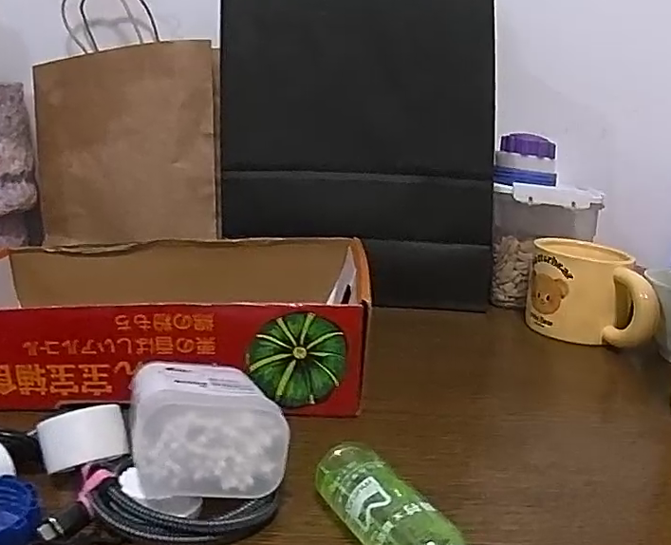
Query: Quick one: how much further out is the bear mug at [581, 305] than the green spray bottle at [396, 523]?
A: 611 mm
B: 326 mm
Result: B
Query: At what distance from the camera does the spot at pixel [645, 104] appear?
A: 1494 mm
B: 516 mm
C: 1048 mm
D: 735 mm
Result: D
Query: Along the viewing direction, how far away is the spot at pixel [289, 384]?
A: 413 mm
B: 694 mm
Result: A
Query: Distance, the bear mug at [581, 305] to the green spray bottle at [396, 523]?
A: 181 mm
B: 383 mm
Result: B
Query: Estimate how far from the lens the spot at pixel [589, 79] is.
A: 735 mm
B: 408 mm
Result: A
